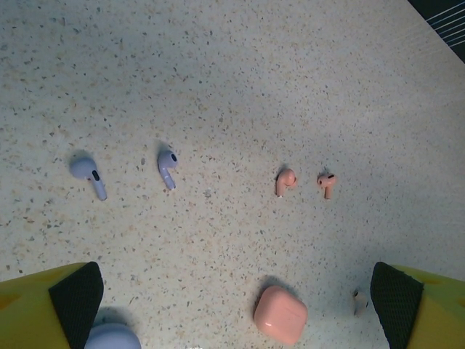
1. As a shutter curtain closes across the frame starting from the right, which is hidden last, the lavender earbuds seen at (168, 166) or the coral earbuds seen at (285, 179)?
The lavender earbuds
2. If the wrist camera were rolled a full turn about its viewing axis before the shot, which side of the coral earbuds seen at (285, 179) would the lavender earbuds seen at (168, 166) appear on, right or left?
Left
